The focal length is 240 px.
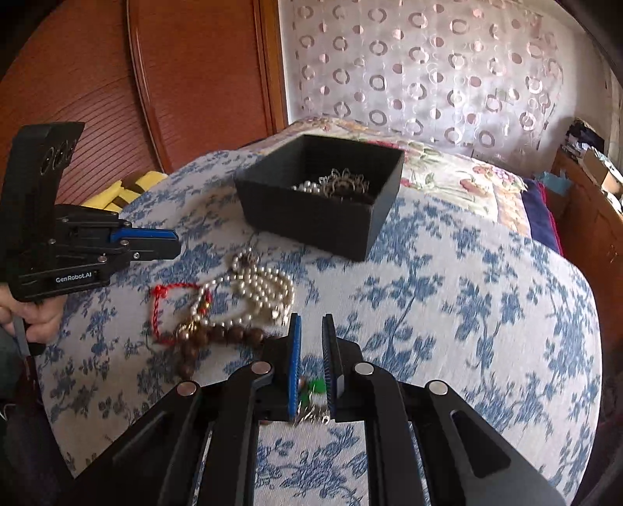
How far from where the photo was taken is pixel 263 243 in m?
0.221

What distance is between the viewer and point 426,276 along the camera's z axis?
0.182 metres

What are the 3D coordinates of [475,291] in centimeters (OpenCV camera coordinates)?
(13.9, 2.4, 16.7)

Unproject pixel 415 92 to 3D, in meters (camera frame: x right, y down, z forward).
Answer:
(0.820, -1.333, 1.390)

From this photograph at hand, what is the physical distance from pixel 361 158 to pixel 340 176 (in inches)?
1.32

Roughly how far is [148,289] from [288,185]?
0.630ft

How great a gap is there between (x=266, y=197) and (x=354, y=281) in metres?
0.100

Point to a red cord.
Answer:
(156, 311)

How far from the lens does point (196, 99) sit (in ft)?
2.512

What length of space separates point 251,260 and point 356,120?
210.4cm

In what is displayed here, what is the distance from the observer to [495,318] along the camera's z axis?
14.7 centimetres

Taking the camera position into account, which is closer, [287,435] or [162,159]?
[287,435]

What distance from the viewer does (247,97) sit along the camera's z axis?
1.002 m

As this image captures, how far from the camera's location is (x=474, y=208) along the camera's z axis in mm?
695

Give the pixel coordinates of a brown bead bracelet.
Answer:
(234, 333)

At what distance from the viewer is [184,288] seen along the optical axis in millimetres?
190

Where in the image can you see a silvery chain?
(317, 386)

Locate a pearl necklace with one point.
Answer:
(265,288)

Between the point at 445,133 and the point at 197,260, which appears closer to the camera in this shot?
the point at 197,260

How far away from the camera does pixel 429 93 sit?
134.1cm

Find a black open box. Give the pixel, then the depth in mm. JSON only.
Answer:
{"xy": [304, 222], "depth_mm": 195}

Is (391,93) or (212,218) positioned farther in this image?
(391,93)
